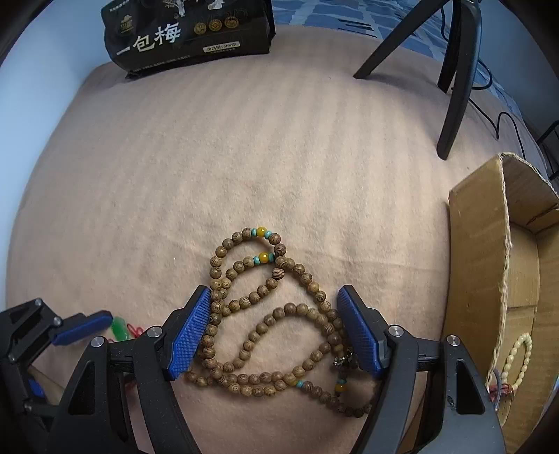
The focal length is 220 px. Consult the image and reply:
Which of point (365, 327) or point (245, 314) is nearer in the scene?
point (365, 327)

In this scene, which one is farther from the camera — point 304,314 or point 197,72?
point 197,72

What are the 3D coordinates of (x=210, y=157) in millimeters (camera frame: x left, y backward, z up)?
(49, -151, 57)

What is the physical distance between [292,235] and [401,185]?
0.09m

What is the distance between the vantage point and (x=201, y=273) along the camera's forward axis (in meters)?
0.13

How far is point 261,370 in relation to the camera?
10.6 centimetres

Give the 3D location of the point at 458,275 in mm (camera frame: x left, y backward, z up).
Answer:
(-111, -94, -27)

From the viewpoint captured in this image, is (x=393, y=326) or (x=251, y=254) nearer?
(x=393, y=326)

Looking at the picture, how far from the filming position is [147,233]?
0.14 metres

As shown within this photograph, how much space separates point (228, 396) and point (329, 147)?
182 millimetres

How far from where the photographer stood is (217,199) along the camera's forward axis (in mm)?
140

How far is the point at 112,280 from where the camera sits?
131mm

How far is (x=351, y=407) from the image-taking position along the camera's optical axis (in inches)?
3.65

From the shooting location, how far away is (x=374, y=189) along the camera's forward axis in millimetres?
132

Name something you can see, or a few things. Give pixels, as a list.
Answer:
- long wooden bead necklace (273, 314)
- pale bead bracelet (520, 359)
- cardboard box (489, 279)

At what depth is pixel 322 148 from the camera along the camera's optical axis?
14.5 cm

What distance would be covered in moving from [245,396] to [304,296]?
0.07 metres

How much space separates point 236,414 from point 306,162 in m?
0.17
